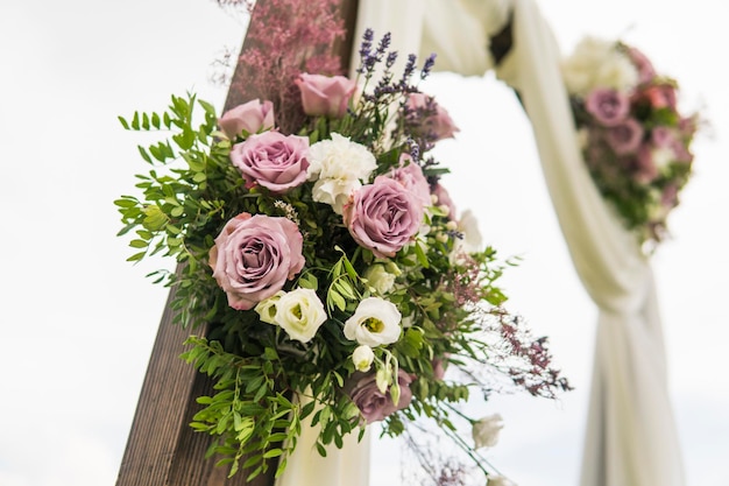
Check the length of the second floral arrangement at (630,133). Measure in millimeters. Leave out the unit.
333
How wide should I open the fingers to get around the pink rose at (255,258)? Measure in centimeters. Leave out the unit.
7
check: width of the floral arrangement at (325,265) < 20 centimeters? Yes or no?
No
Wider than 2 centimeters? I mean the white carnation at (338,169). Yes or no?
Yes
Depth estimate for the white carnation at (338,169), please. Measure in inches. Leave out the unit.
30
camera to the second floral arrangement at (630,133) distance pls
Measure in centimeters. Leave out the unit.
152
